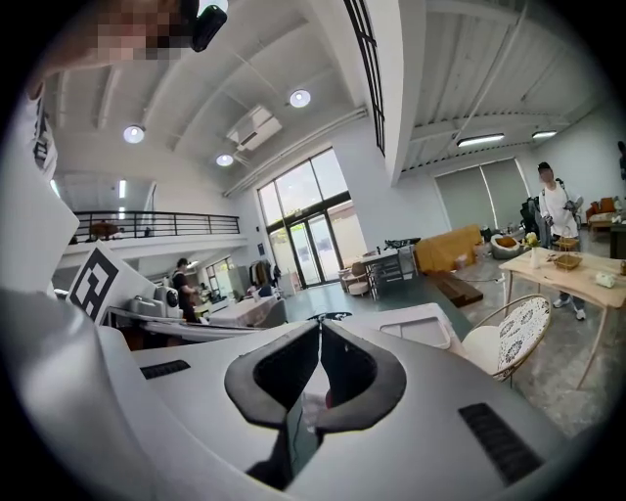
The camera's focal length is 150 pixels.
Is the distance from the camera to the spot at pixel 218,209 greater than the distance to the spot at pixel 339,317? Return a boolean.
True
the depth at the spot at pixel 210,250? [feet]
Around 15.0 feet
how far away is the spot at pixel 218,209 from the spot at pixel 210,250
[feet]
Around 5.0 feet
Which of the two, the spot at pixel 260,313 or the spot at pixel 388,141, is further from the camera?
The spot at pixel 388,141
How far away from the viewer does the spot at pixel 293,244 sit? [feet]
Around 16.7 feet
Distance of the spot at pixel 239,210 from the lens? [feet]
Around 18.1 feet
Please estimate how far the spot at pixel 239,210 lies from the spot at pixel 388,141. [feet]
Around 18.5 feet
